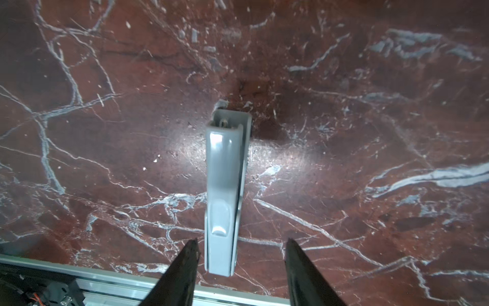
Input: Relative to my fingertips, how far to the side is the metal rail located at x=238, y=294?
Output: left 0.4 cm
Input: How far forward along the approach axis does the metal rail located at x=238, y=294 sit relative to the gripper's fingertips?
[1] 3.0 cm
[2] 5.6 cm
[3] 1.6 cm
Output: 2
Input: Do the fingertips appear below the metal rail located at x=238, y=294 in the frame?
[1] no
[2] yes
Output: 1
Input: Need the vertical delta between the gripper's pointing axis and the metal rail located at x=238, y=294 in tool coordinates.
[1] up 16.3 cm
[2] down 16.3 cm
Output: 2
